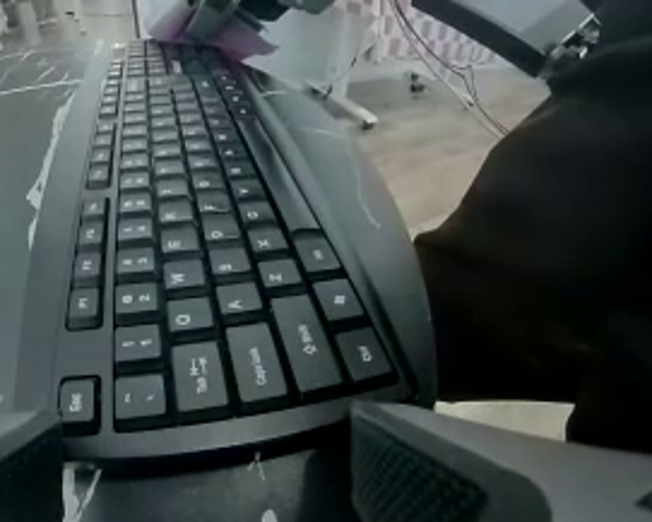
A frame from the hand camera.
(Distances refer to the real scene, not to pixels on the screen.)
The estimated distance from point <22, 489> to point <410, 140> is 197.4 centimetres.
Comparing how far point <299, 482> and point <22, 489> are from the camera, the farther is point <299, 482>.
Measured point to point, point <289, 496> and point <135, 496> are 5.0 centimetres apart.
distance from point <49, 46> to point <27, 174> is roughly 38.0 centimetres
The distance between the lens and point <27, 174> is 18.2 centimetres.
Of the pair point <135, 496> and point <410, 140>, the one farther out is point <410, 140>.
